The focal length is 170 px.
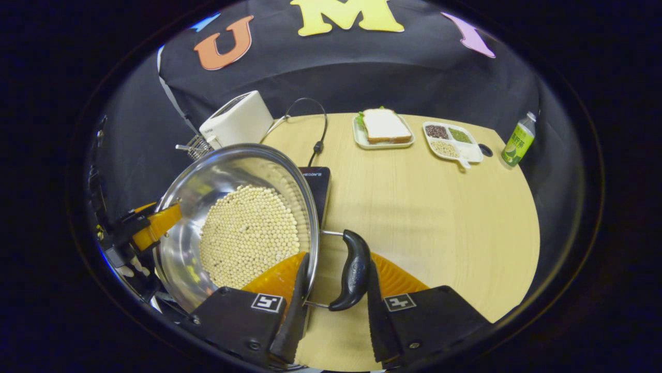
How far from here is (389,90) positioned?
46.0 cm

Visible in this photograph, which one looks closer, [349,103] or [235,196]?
[235,196]

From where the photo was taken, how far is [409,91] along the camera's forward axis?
1.461 feet

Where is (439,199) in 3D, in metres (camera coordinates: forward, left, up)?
(0.268, -0.201, -0.020)

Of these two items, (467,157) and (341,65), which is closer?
(467,157)

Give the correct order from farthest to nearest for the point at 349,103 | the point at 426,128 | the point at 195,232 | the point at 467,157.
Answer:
the point at 349,103
the point at 426,128
the point at 467,157
the point at 195,232

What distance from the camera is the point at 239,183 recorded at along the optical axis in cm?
22.5

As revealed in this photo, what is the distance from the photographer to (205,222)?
21.0 centimetres

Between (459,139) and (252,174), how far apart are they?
0.48m

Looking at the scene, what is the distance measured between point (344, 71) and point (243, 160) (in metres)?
0.47

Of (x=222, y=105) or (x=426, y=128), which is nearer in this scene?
(x=426, y=128)

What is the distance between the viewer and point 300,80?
17.86 inches

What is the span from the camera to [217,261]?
0.561 ft

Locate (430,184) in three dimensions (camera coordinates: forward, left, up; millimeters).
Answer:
(291, -193, 14)

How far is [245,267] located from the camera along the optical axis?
0.16 metres

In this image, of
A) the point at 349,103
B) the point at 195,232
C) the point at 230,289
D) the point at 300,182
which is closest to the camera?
the point at 230,289

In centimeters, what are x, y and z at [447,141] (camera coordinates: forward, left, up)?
(32.8, -28.5, 13.7)

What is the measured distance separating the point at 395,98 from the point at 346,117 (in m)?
0.22

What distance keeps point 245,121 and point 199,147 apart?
8.73 inches

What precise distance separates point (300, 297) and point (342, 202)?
235 millimetres

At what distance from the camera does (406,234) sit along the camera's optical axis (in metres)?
0.24

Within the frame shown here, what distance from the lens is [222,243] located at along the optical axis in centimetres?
18.6

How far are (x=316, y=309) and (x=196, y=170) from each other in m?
0.30
